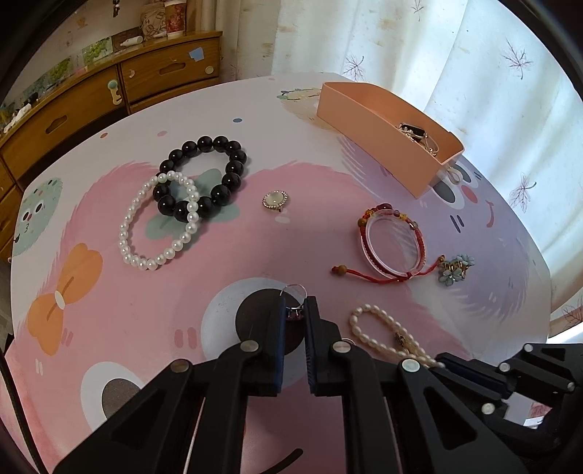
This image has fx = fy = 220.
Camera distance of the pink stone at (294,310)? In m, please. Leave out the unit. Answer: 0.126
Along the viewing direction, how far away is the spot at (184,188)? In m, please. Leave out the unit. Answer: 0.165
What is the distance between the camera and the spot at (222,64)? In m, please. Leave out the unit. Answer: 0.570
In this image, is the oval brooch at (275,199) over 0.3 m away from the camera? (Y/N) Answer: N
Does the spot at (348,380) appear closer to the camera than the peach box at (379,134) in this picture? (Y/N) Answer: Y
The spot at (476,232) — depth? In m, please. Leave out the unit. Answer: 0.195
Is the spot at (328,409) more than 0.2 m from where the picture was taken? (Y/N) Answer: N
Which is farther from the spot the photo was taken from, the spot at (453,280) or the spot at (328,330)? Answer: spot at (453,280)
